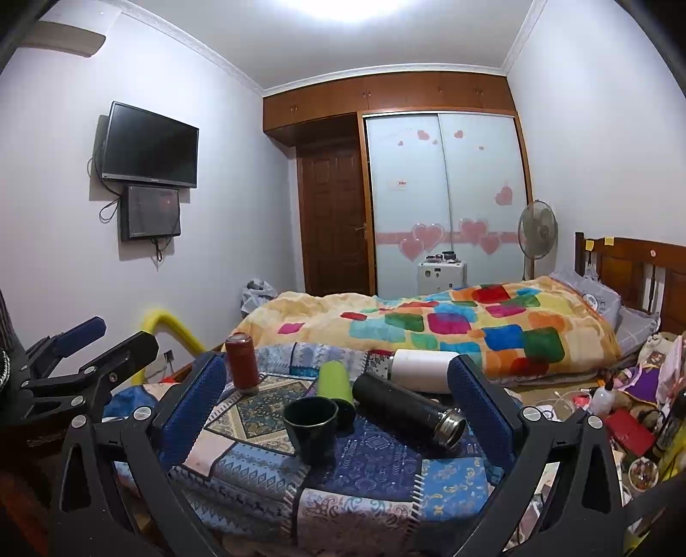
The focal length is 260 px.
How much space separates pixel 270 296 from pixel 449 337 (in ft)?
5.25

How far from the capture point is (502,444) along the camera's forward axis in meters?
0.06

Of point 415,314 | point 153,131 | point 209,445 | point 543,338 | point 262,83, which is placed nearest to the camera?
point 209,445

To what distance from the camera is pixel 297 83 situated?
213.6 centimetres

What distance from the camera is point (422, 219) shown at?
2.16m

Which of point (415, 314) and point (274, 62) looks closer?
point (415, 314)

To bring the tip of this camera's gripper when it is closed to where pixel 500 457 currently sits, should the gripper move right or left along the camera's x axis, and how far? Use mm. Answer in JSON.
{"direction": "right", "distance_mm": 55}

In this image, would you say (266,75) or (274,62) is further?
(266,75)

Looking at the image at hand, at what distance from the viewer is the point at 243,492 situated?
0.26 metres

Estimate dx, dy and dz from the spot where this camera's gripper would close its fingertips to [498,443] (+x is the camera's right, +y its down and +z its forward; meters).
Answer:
(0.055, 0.018, -0.063)

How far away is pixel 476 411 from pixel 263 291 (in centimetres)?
209.1

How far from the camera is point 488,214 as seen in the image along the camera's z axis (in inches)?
77.51

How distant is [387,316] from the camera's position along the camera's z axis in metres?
0.93

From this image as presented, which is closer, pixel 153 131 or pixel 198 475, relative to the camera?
pixel 198 475

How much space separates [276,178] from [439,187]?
1713 millimetres

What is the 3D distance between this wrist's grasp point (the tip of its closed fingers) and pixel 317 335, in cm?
71.1

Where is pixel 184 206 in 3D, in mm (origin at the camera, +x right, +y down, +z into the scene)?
(-975, -504, 1467)

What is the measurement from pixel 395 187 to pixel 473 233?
790 millimetres

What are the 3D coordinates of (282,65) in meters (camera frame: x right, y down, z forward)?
(-0.487, -2.013, 1.787)

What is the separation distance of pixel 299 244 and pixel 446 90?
2375 mm

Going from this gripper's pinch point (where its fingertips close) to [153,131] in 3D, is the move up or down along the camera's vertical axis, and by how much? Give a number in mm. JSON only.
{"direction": "up", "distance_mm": 903}

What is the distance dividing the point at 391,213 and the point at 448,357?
196.0 cm

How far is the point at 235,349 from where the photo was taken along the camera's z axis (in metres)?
0.49

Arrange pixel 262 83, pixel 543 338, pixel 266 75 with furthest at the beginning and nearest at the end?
pixel 262 83 > pixel 266 75 > pixel 543 338

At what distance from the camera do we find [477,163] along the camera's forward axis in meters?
1.91

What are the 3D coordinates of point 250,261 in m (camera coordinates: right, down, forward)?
(-0.746, -0.198, 2.242)

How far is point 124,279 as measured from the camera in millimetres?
1047
